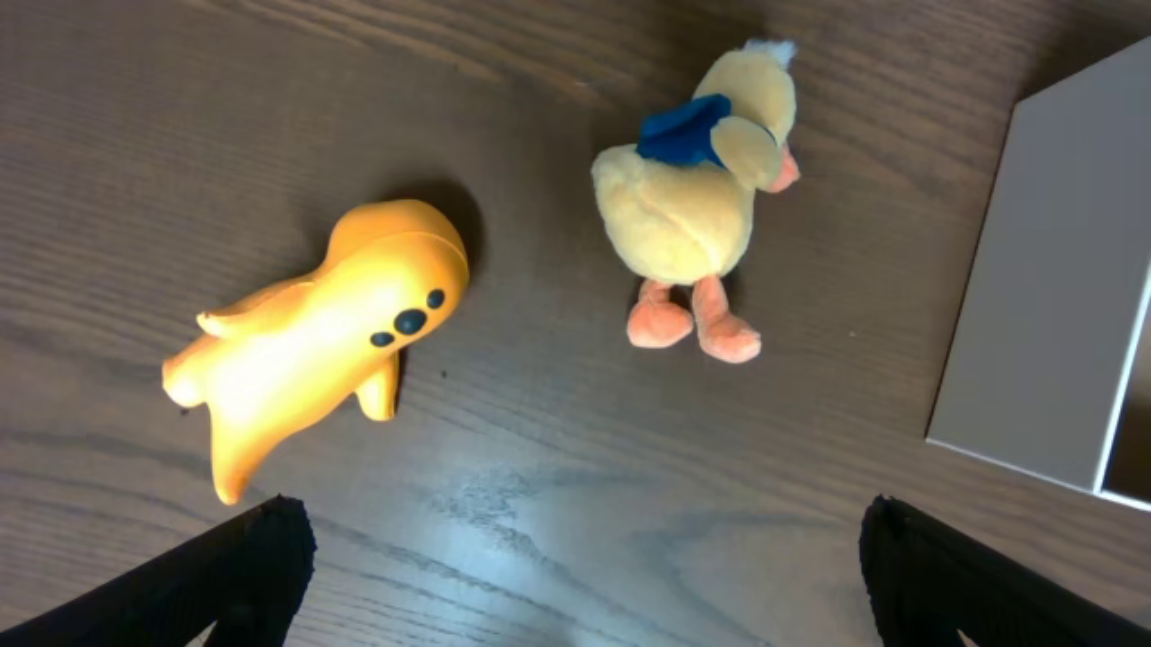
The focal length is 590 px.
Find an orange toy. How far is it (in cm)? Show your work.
Pixel: (294, 349)
Endpoints: (212, 423), (462, 250)
Size in the image = sqrt((462 - 212)^2 + (423 - 250)^2) = 304 px
Physical size: about 12.7 cm
Depth = focal length * physical size / size in the image = 590 * 12.7 / 304 = 24.6 cm
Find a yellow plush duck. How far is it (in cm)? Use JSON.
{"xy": [677, 180], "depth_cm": 24.4}
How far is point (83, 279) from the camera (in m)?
0.301
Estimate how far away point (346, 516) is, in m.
0.303
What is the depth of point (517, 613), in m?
0.304
